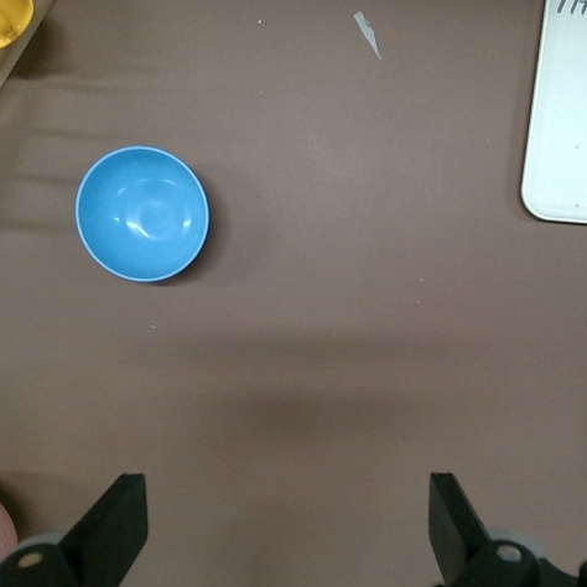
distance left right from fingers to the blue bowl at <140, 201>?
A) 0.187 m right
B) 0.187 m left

B)

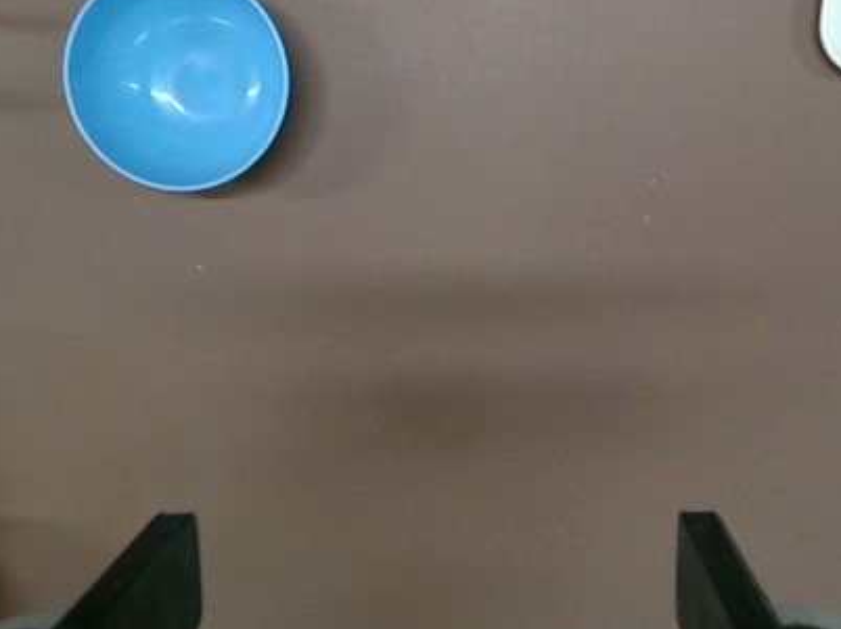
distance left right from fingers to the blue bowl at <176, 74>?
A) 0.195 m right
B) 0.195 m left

B)

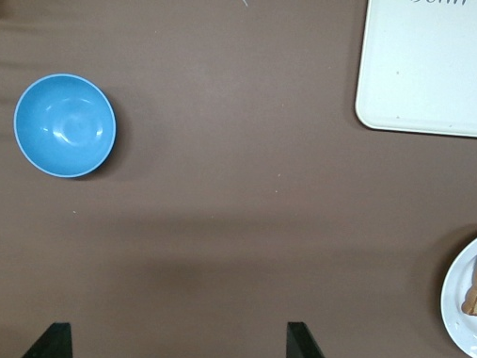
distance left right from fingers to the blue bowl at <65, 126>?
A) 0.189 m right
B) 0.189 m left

B)

